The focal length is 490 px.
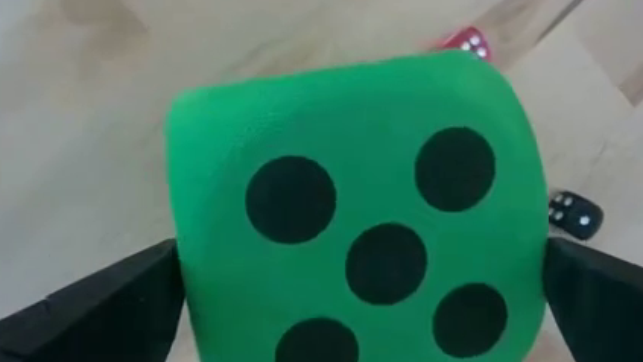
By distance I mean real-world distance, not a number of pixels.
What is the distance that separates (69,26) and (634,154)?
8.16 inches

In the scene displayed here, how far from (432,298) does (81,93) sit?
13.3 centimetres

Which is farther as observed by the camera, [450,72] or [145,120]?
[145,120]

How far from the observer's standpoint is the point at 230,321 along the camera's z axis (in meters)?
0.096

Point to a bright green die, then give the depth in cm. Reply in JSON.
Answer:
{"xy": [354, 250], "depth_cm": 9.6}

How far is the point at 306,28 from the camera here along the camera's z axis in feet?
0.547

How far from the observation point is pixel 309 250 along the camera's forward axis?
95 mm

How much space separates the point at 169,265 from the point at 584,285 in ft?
0.259

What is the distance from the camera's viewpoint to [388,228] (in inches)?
3.78

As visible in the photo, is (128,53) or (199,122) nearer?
(199,122)

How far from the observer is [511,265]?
10.2 centimetres

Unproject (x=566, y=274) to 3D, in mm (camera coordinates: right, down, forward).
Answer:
(49, 19, 98)

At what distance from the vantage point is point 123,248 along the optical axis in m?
0.175

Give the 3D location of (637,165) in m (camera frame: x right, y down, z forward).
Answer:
(0.120, -0.006, 0.185)

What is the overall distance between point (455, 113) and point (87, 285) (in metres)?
0.071

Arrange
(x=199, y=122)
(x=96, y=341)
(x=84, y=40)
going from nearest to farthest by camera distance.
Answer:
(x=96, y=341) → (x=199, y=122) → (x=84, y=40)

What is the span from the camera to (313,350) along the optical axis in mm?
99

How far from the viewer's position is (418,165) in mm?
94
